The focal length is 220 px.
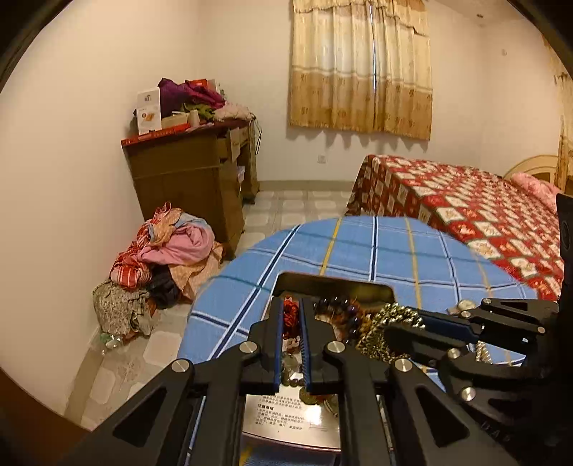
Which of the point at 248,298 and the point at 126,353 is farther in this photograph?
the point at 126,353

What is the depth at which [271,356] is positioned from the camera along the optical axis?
0.248 feet

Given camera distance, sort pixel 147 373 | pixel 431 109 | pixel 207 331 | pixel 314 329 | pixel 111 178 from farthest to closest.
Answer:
1. pixel 431 109
2. pixel 111 178
3. pixel 147 373
4. pixel 207 331
5. pixel 314 329

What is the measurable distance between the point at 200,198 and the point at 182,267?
0.392m

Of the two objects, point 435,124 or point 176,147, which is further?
point 435,124

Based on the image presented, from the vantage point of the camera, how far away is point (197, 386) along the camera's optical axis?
0.201ft

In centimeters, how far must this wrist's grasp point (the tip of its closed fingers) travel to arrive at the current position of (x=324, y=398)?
12.4

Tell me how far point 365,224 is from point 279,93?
191.6cm

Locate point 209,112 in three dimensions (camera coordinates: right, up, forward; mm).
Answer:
(-527, 893, 1192)

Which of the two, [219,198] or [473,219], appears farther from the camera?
[219,198]

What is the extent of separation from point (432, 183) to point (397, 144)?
1.537 m

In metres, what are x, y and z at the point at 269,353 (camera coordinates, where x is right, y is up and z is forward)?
(-0.007, -0.040, 0.077)

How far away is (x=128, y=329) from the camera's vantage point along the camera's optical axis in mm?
761

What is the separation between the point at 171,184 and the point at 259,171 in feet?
4.221

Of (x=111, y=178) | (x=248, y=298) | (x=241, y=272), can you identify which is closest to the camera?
(x=248, y=298)

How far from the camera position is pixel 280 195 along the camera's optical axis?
2215 mm

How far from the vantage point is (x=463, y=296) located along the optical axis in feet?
0.891

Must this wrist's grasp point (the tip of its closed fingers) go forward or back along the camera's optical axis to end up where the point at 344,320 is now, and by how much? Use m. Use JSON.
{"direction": "forward", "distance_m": 0.114}

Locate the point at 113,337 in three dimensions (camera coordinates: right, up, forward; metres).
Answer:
(-0.807, -0.415, 0.706)

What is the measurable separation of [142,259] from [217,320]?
2.903ft

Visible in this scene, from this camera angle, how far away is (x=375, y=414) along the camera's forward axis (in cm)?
4.5

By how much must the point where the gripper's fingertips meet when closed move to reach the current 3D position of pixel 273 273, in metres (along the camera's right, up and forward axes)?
(-0.023, -0.005, 0.201)

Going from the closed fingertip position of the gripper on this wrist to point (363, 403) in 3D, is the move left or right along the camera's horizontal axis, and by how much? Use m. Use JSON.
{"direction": "right", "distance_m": 0.022}

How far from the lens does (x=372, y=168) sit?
3.989 feet

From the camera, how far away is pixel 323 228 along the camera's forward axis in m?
0.439

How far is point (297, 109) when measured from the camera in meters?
1.775

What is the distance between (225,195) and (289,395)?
1.139 meters
